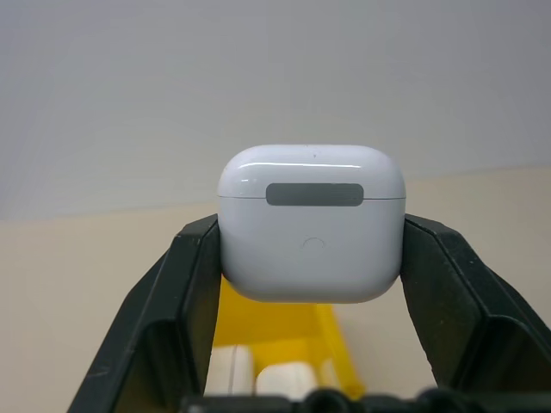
Query: Determine the physical width of the small glossy white case at 311,217. (Unit: centimeters) A rough figure will do.
Result: About 5 centimeters
